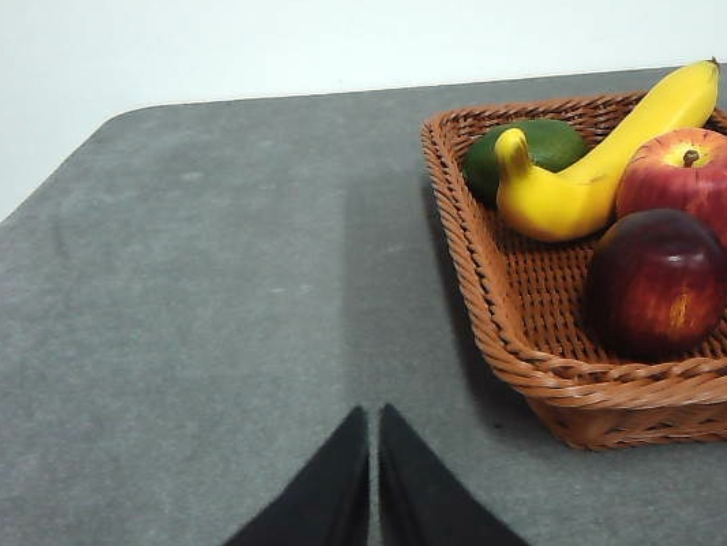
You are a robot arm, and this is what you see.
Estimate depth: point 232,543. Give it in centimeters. ~7.7 cm
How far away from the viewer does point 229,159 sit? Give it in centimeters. ~56.2 cm
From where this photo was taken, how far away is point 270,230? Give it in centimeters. ~43.8 cm
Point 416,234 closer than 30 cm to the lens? No
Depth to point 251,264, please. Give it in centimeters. ~40.0 cm
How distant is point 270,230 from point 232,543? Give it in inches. ~14.6 in
